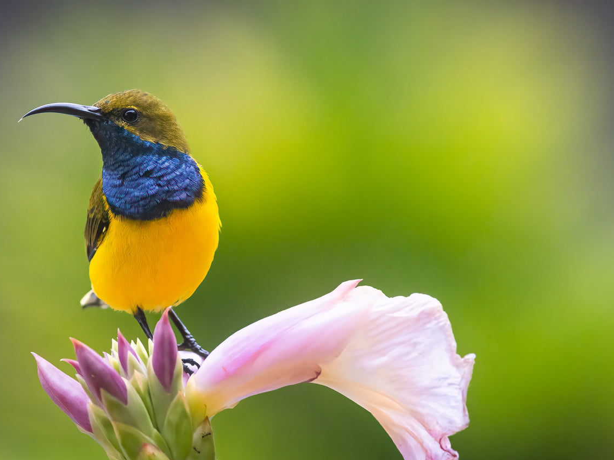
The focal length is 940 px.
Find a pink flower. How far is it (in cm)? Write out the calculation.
Position in the image: (356, 367)
Edge pixels: (224, 341), (467, 389)
Size in pixels = sqrt((467 - 224)**2 + (389 - 341)**2) = 248 px
Physical size ~ 4.9 cm
Distance from the camera = focal length * physical size / size in pixels = 940 * 4.9 / 248 = 18.6 cm
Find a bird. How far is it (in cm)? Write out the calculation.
Position in the image: (145, 209)
Edge pixels: (124, 92), (183, 348)
Size in pixels = sqrt((183 - 124)**2 + (348 - 92)**2) = 263 px
Physical size ~ 6.8 cm
Distance from the camera = focal length * physical size / size in pixels = 940 * 6.8 / 263 = 24.3 cm
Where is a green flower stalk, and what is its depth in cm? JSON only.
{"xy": [142, 422], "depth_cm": 19.0}
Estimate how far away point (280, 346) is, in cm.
18.8
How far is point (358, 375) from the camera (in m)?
0.191
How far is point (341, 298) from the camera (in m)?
0.188
